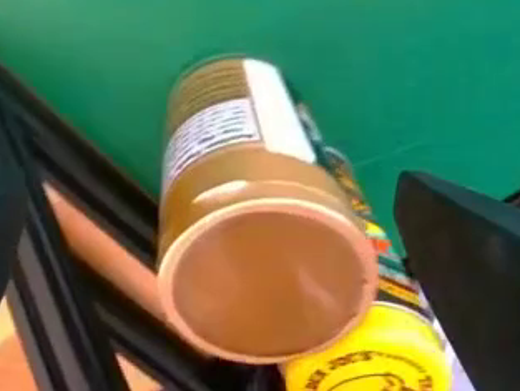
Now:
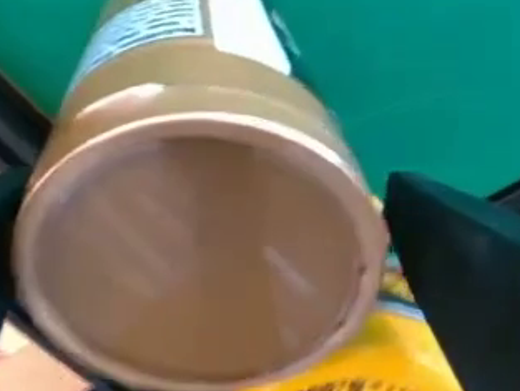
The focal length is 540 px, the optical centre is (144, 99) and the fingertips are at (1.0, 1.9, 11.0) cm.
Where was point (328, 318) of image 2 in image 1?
[342, 313]
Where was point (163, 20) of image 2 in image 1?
[230, 126]
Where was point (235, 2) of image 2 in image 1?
[273, 106]
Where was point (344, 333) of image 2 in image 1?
[354, 322]
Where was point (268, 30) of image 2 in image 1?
[297, 127]
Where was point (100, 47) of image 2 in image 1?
[189, 144]
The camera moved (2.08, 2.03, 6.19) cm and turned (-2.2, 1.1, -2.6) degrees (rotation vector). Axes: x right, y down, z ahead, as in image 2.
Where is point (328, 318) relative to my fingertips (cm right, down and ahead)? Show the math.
Same point in image 1: (342, 313)
Lens distortion: too large to triangulate
Estimated depth ≈ 9.0 cm
Right of the camera = (x − centre x) × depth ÷ focal length = (328 − 144) × 9.0 ÷ 540 = 3.1 cm
Down from the camera = (y − centre y) × depth ÷ focal length = (318 − 99) × 9.0 ÷ 540 = 3.6 cm
Offset = (right, down, depth) − fingertips = (3.1, 3.6, 9.0) − (1.0, 1.9, 11.0) = (2.1, 1.7, -2.0) cm
Would closing now pinch that exact spot? maybe
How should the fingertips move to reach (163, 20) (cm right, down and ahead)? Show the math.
Same point in image 1: (230, 126)
Lens distortion: small
With the camera's turn undone = (230, 126) rotated by (2.2, -1.1, 2.6) degrees = (218, 109)
Parallax in y = 109 − 20 = 89 px
Pixels from centre = 109 − 99 = 10 px
Depth = (focal length × move down − pixels from centre × move ahead) ÷ parallax = (540 × 2.03 − 10 × 6.19) ÷ 89 = (1096.2 − 61.9) ÷ 89 = 1034.3 ÷ 89 = 11.6 cm
Right of the camera = (x − centre x) × depth ÷ focal length = (163 − 144) × 11.6 ÷ 540 = 0.4 cm
Down from the camera = (y − centre y) × depth ÷ focal length = (20 − 99) × 11.6 ÷ 540 = -1.7 cm
Offset = (right, down, depth) − fingertips = (0.4, -1.7, 11.6) − (1.0, 1.9, 11.0) = (-0.6, -3.6, 0.6) cm
Would closing now pinch that exact spot? no
